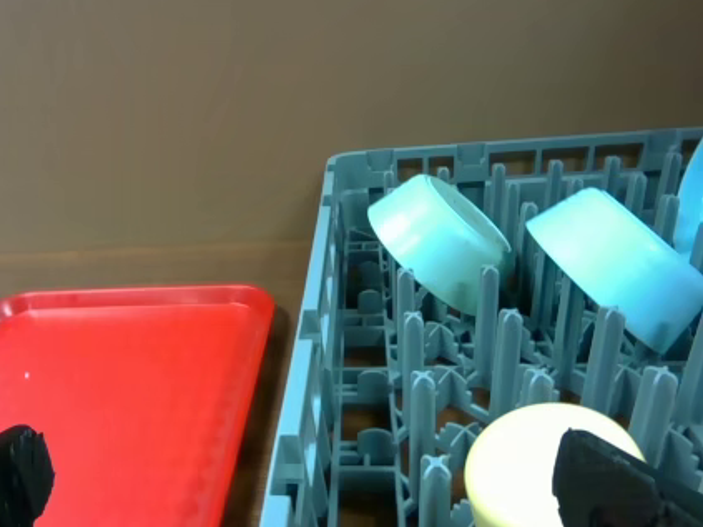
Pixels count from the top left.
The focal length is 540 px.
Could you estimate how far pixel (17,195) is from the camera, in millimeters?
Somewhere near 622mm.

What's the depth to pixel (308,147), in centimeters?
59.6cm from the camera.

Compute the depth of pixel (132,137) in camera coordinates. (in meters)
About 0.591m.

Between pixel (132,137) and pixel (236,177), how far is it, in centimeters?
About 12.8cm apart.

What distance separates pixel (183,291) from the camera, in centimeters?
Approximately 51.1cm.

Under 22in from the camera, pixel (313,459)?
Yes

